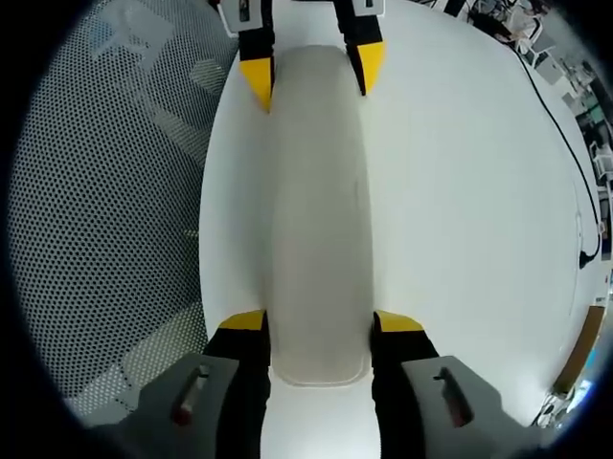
[INFO] the spot at pixel (459, 324) observed depth (millimetres): 118
[INFO] real distance the spot at pixel (162, 228) to the spot at pixel (338, 194) (millimetres): 135
[INFO] camera range to the spot at pixel (162, 228) (millimetres): 125
[INFO] sensor-to-spot at pixel (205, 96) distance (millimetres): 149
[INFO] the spot at pixel (338, 194) camera distance (millimetres): 103
[INFO] the spot at pixel (257, 277) z-depth (millimetres): 128
[INFO] depth of the spot at pixel (447, 135) (millimetres): 136
[INFO] true distance the spot at pixel (334, 54) to the spot at pixel (205, 96) (millimetres): 129
